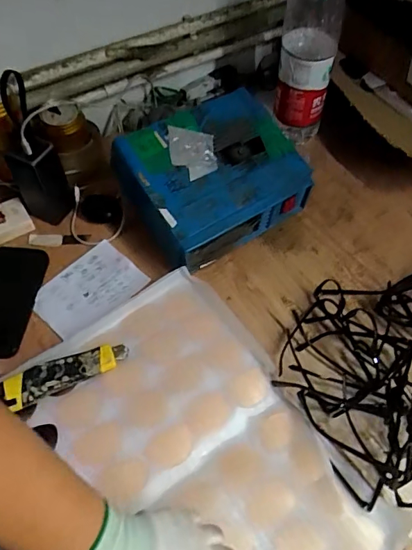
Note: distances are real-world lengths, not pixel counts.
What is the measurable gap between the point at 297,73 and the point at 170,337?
1.510 ft

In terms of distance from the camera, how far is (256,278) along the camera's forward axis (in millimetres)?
682

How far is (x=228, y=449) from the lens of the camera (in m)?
0.520

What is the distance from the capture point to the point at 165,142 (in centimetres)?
65.2

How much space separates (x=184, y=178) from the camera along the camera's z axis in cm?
64.3

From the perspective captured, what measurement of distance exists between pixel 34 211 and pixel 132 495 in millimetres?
475

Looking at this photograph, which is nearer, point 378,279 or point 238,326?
point 238,326

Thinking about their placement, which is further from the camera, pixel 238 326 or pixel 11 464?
pixel 238 326

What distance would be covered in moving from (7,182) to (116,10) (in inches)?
27.49

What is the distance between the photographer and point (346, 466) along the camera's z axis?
50.3 cm

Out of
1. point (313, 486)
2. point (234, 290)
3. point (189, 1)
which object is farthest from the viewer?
point (189, 1)

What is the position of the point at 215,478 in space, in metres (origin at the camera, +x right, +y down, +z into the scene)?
(0.011, 0.224, 0.505)

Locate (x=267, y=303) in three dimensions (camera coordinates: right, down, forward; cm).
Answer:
(8.9, 4.2, 65.9)

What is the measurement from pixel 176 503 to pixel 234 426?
0.102 metres

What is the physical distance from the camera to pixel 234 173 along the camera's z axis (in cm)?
65.4

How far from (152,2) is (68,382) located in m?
1.015

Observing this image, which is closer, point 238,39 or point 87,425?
point 87,425

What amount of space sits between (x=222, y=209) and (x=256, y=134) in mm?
142

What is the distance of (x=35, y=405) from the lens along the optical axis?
0.542 m

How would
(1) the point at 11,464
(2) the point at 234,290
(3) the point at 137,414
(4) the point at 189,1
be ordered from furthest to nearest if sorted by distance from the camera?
(4) the point at 189,1, (2) the point at 234,290, (3) the point at 137,414, (1) the point at 11,464

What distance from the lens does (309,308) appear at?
64.6 centimetres

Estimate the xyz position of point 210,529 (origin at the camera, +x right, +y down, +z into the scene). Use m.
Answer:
(0.005, 0.241, 0.435)

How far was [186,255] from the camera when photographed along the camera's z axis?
0.621 metres
